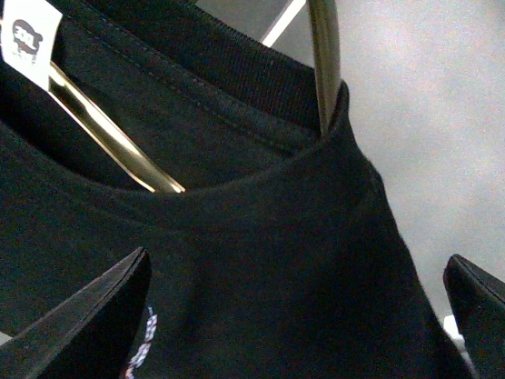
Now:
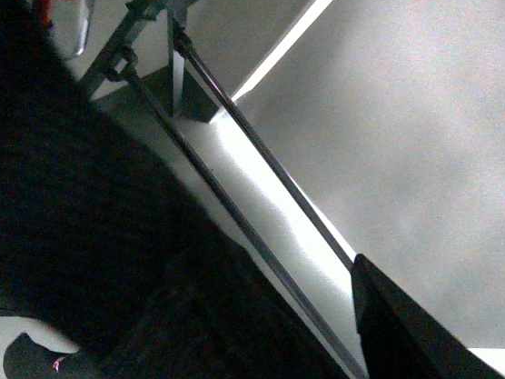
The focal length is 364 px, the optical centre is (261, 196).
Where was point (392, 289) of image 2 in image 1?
on the gripper
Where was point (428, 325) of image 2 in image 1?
on the gripper
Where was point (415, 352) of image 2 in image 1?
on the gripper
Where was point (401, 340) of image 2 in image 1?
on the gripper
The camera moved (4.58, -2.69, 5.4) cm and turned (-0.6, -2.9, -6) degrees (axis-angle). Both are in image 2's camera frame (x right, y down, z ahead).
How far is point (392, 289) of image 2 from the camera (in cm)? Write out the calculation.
Same point in image 1: it moves with the camera, so can't triangulate
Depth by eye ≈ 8.2 cm
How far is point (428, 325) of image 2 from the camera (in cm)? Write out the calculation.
Same point in image 1: it moves with the camera, so can't triangulate
Depth by eye ≈ 7.4 cm
